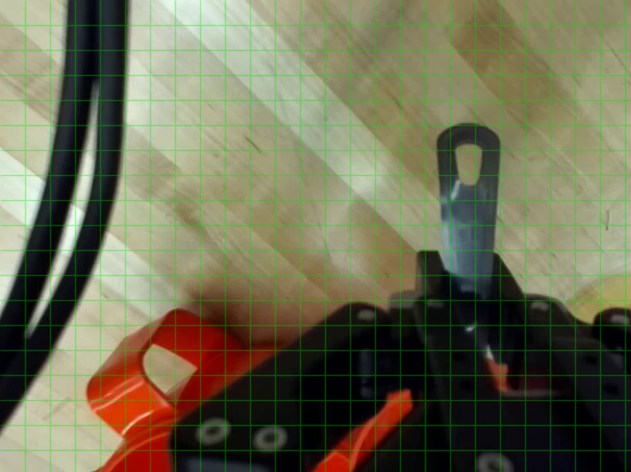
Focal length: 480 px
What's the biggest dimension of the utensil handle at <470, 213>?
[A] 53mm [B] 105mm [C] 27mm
A
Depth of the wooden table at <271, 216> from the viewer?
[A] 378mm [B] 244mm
B
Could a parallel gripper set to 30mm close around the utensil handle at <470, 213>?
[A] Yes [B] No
A
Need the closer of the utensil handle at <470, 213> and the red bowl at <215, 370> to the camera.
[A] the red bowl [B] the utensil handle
B
